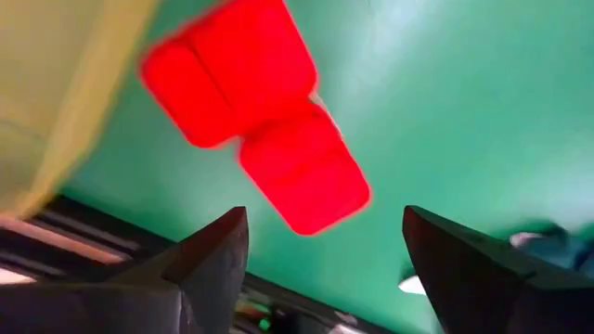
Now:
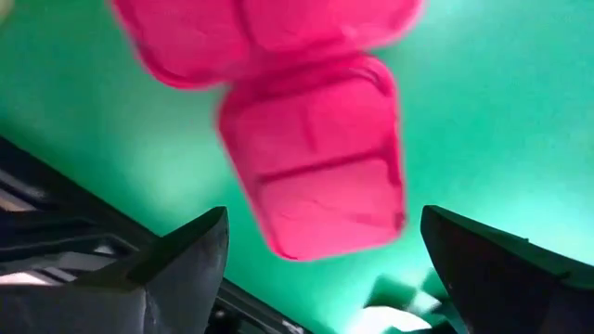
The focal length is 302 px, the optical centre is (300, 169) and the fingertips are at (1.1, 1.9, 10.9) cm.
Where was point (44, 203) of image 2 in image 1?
[137, 251]
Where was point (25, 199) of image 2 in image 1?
[126, 251]
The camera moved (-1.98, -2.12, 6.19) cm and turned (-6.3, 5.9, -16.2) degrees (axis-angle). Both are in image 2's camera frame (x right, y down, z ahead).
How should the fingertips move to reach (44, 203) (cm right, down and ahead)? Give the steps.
Match in image 1: (137, 251)
Lens distortion: small
With the camera's turn undone = (137, 251) rotated by (6.3, -5.9, 16.2) degrees = (85, 166)
Shift in x = 85 − 44 = 41 px
Pixels from centre = 85 − 300 = -215 px
Depth = (focal length × move right − pixels from centre × move ahead) ÷ shift = (302 × (-1.98) − (-215) × 6.19) ÷ 41 = (-597.96 − (-1330.85)) ÷ 41 = 732.89 ÷ 41 = 17.9 cm
Right of the camera ≈ -15.4 cm
Down from the camera ≈ 2.1 cm
From the fingertips = (right, down, depth) − fingertips = (-15.4, 2.1, 17.9) − (1.1, 1.9, 10.9) = (-16.5, 0.2, 7.0) cm
Is that point where the fingertips would close? no
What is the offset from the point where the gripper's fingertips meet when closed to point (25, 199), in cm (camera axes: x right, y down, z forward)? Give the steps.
Match in image 1: (126, 251)
Lens distortion: small
With the camera's turn undone = (126, 251) rotated by (6.3, -5.9, 16.2) degrees = (73, 163)
Shift in x = 73 − 25 = 48 px
Pixels from centre = 73 − 300 = -227 px
Depth = (focal length × move right − pixels from centre × move ahead) ÷ shift = (302 × (-1.98) − (-227) × 6.19) ÷ 48 = (-597.96 − (-1405.13)) ÷ 48 = 807.17 ÷ 48 = 16.8 cm
Right of the camera ≈ -15.5 cm
Down from the camera ≈ 1.7 cm
From the fingertips = (right, down, depth) − fingertips = (-15.5, 1.7, 16.8) − (1.1, 1.9, 10.9) = (-16.6, -0.2, 5.9) cm
Is that point where the fingertips would close? no
